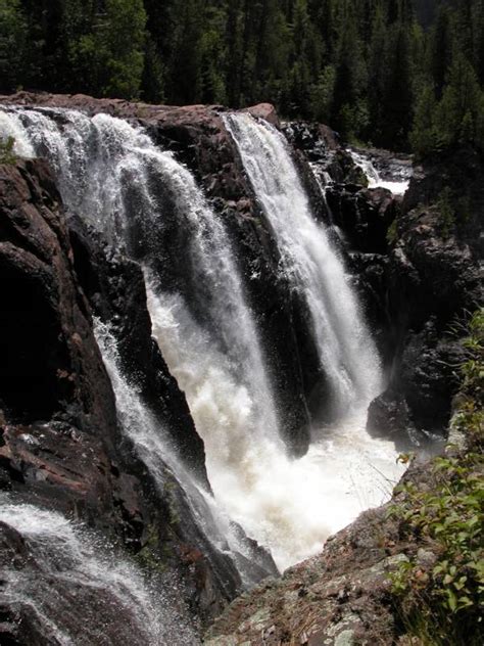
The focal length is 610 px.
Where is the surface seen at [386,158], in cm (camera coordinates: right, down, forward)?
(657, -745, 2758)

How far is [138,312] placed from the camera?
10156 millimetres

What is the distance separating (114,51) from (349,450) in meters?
22.9

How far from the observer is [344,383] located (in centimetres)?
1670

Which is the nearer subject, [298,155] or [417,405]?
[417,405]

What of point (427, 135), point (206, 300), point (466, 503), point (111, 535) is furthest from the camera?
point (427, 135)

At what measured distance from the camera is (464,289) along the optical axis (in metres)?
14.8

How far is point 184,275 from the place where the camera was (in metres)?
13.8

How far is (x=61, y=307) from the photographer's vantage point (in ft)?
23.8

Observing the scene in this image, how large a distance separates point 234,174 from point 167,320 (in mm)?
4988

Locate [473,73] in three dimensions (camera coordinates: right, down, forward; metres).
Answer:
(6.38, -6.88, 16.72)

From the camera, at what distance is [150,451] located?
8.75 meters

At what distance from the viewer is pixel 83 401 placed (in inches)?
284

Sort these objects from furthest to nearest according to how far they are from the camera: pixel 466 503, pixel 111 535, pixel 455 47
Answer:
pixel 455 47 → pixel 111 535 → pixel 466 503

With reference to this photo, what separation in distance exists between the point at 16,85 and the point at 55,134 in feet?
50.4

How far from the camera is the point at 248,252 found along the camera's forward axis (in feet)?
48.3

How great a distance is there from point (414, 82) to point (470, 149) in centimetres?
2726

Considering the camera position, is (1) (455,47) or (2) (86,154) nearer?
(2) (86,154)

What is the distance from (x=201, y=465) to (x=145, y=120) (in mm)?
9693

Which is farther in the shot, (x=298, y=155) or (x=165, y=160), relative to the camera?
(x=298, y=155)

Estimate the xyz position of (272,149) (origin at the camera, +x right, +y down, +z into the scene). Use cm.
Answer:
(91, -521, 1823)

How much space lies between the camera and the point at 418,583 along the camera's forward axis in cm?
313

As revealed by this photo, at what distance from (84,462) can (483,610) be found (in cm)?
461
